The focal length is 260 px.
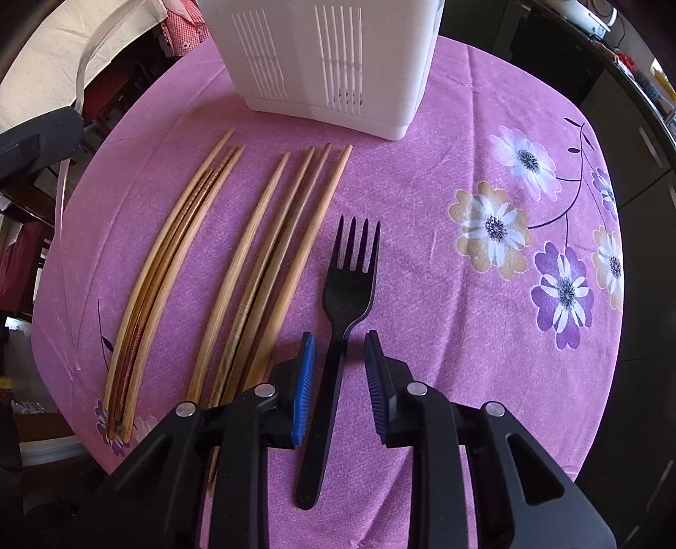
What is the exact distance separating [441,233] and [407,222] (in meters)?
0.021

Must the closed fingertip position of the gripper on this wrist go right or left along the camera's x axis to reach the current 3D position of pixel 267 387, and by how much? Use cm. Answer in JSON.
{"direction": "left", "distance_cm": 2.4}

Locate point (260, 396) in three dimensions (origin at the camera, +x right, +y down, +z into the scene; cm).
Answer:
(-2.4, 3.8, 7.6)

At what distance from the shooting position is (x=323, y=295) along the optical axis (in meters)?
0.135

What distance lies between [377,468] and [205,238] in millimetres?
169

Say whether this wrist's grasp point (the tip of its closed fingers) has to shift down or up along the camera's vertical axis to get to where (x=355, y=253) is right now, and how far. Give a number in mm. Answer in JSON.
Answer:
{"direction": "up", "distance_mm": 50}

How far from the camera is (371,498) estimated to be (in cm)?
10.7

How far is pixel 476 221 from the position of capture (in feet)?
0.462

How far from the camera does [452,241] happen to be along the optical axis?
0.457 ft

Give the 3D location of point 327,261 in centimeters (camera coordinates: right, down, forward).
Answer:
(-0.4, -0.9, 14.1)

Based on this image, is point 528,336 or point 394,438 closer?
point 394,438

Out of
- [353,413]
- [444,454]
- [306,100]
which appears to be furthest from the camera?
[306,100]

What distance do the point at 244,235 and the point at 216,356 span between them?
0.071 m

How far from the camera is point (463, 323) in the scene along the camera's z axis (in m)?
0.128

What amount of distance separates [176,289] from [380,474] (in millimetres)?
162

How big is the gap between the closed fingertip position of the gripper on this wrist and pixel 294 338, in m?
0.024

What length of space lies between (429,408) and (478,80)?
0.949 ft

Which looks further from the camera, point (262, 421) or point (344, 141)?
point (344, 141)

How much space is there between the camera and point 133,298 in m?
0.140

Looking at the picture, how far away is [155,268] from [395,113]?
18.2 cm

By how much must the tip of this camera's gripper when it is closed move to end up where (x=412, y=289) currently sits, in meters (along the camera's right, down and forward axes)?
(0.040, -0.031, 0.005)

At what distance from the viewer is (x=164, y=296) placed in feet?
0.458

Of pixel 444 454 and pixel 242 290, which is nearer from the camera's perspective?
pixel 444 454

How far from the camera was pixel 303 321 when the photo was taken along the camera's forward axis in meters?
0.134

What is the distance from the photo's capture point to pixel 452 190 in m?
0.147

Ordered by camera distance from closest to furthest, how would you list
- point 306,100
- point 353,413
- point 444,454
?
1. point 444,454
2. point 353,413
3. point 306,100

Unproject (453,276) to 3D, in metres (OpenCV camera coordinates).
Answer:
(0.065, -0.001, 0.134)
